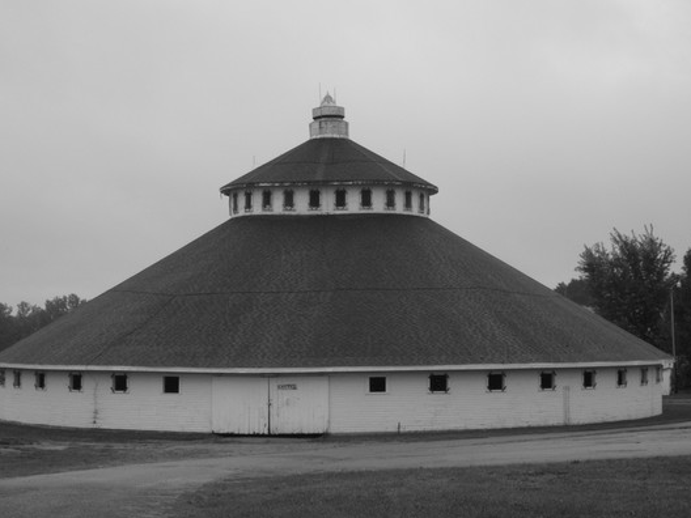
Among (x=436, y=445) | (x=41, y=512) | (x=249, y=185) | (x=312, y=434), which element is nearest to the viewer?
(x=41, y=512)

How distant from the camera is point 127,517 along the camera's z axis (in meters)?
22.4

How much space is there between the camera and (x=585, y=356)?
2039 inches

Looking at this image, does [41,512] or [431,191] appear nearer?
[41,512]

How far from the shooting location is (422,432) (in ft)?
160

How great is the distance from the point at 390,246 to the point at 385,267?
95.8 inches

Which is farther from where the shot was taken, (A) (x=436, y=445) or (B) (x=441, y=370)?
(B) (x=441, y=370)

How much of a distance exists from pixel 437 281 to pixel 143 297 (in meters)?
13.3

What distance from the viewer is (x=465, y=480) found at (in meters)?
27.2

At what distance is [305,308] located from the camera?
52.9 meters

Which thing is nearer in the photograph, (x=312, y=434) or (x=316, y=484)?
(x=316, y=484)

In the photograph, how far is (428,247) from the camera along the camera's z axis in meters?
59.4

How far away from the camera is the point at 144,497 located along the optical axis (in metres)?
25.2

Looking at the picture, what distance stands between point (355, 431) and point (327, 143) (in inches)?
857

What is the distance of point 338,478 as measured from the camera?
29047 millimetres

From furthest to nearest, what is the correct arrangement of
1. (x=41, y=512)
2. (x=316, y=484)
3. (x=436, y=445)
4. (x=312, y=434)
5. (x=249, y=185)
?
1. (x=249, y=185)
2. (x=312, y=434)
3. (x=436, y=445)
4. (x=316, y=484)
5. (x=41, y=512)

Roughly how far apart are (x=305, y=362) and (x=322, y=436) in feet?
9.41

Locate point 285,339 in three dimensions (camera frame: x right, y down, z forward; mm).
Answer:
(-2363, 3194, 50197)

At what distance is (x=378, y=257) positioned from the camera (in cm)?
5760

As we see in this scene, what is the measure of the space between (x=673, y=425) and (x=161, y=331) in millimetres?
20796

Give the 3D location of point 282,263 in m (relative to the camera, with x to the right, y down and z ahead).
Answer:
(-2.87, 0.21, 57.08)

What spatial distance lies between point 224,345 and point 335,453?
12699 mm

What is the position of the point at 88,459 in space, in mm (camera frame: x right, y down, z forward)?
(-7474, 5838, 36749)
